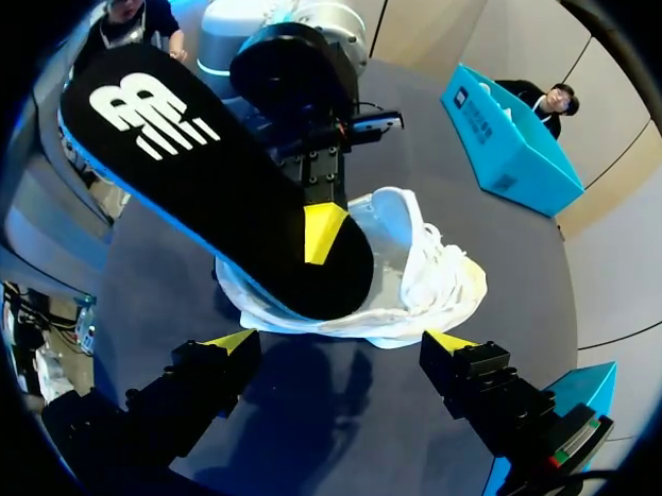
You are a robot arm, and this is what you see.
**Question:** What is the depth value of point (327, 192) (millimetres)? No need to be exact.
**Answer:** 133

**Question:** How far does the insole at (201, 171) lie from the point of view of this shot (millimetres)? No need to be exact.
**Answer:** 71

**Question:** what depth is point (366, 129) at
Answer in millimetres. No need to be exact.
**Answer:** 143

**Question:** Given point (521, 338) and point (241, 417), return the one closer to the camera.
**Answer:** point (241, 417)

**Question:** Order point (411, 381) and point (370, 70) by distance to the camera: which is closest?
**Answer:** point (411, 381)

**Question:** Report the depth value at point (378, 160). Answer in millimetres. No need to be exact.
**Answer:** 341

